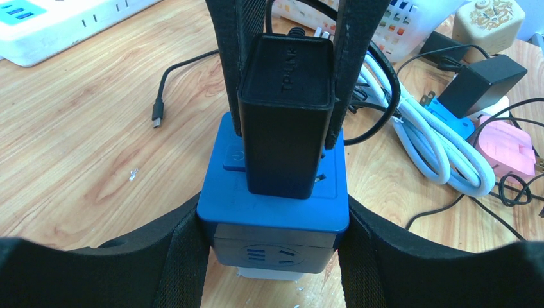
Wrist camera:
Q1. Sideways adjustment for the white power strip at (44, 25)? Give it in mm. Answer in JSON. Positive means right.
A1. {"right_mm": -203}

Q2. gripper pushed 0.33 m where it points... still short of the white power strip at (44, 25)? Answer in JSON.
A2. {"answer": false}

